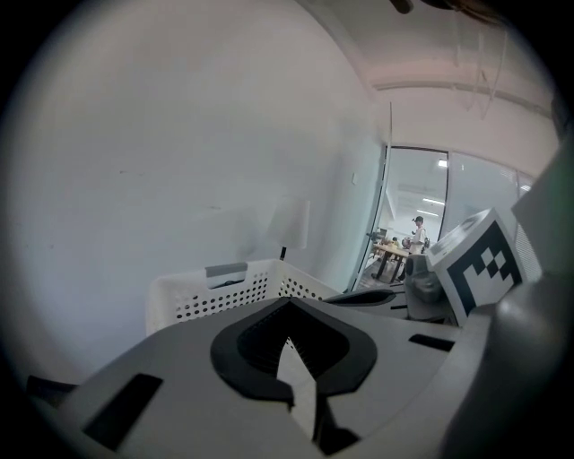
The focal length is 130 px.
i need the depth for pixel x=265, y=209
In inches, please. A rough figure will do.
21 in
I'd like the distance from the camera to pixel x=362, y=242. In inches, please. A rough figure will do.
67 in
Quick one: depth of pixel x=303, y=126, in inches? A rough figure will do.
22 in
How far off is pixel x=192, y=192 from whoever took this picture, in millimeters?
343 mm
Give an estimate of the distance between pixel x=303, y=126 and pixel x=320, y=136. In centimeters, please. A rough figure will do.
14 cm
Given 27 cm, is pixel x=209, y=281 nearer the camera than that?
yes
